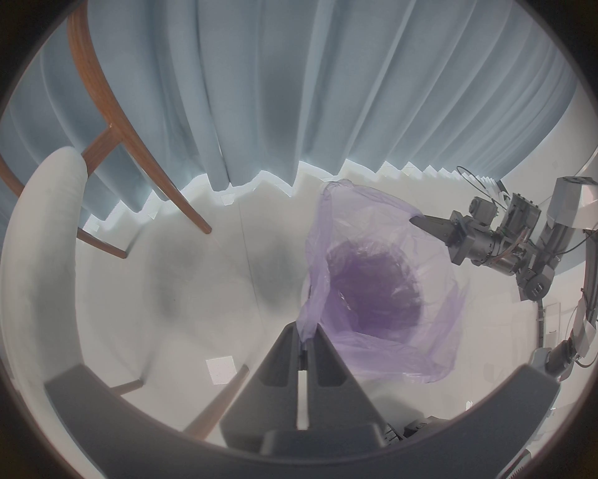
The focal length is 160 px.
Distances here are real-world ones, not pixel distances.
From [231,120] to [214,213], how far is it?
301mm

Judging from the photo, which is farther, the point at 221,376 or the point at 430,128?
the point at 430,128

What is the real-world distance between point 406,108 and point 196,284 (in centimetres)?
86.0

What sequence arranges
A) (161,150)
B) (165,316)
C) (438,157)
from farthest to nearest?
(438,157), (165,316), (161,150)

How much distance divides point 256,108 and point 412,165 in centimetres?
88.8

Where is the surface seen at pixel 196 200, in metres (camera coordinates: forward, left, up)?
(0.512, 0.364, 0.138)

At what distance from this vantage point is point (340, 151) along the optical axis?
0.506 metres

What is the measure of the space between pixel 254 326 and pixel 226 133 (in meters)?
0.509

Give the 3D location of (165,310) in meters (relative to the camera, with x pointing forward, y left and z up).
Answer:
(0.370, 0.395, -0.212)

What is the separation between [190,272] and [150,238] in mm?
210

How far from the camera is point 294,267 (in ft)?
1.574

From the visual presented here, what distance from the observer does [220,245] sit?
0.470 m

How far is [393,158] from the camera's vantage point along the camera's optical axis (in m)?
0.649

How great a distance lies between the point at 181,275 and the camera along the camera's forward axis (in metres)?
0.417

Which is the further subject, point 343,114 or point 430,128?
point 430,128

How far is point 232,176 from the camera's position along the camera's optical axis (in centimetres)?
47.1

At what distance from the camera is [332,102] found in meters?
0.372

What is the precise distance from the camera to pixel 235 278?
44.2 cm

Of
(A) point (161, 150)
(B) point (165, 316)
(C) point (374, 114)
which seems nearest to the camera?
(A) point (161, 150)

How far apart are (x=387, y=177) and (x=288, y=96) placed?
1.997 ft

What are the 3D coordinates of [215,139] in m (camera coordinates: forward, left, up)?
(0.336, 0.208, 0.251)

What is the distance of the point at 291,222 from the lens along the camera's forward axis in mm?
533

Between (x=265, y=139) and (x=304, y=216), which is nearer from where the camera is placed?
(x=265, y=139)
